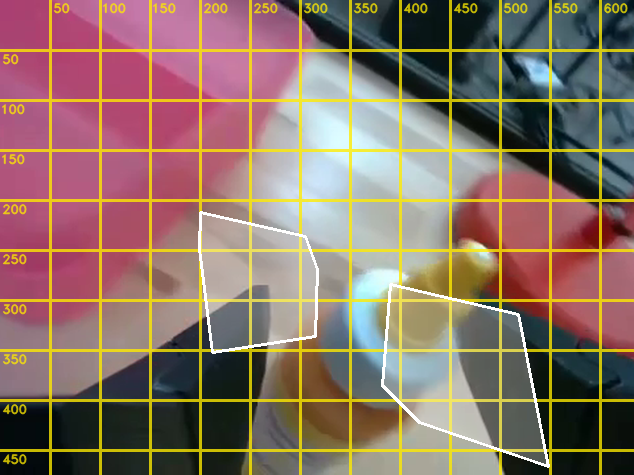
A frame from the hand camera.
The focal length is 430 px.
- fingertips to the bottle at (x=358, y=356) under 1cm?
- No.
